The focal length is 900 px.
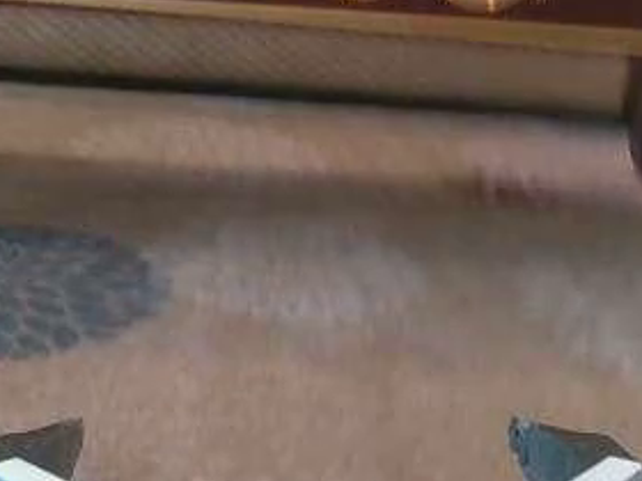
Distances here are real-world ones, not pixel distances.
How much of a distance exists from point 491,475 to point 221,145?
101.9 centimetres

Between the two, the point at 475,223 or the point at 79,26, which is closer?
the point at 475,223

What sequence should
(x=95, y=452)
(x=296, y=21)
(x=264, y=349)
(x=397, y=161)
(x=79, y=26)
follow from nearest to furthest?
(x=95, y=452), (x=296, y=21), (x=264, y=349), (x=397, y=161), (x=79, y=26)

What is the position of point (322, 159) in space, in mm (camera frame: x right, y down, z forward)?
(0, -144, 1583)

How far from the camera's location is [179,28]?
6.307 ft

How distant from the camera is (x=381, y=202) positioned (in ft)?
4.487

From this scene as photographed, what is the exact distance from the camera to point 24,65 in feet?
6.310

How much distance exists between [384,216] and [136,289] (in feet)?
1.504

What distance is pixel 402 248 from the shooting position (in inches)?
46.49

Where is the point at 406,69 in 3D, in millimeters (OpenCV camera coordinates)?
(187, -380, 2007)

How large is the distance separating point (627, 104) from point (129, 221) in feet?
4.454

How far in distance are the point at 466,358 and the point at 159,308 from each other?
0.315m

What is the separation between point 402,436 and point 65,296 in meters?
0.395

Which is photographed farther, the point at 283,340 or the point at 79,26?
the point at 79,26

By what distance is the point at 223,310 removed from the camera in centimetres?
93.8

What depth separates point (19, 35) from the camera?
74.58 inches

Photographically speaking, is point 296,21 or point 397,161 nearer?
point 296,21

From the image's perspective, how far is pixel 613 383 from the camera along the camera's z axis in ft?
2.862

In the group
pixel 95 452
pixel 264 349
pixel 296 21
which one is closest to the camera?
pixel 95 452

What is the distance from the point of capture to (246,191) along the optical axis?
1.352 metres

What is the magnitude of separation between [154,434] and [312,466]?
0.127m

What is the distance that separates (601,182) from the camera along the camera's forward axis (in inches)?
64.19

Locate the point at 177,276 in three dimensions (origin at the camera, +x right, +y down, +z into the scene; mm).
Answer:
(-164, 40, 1015)
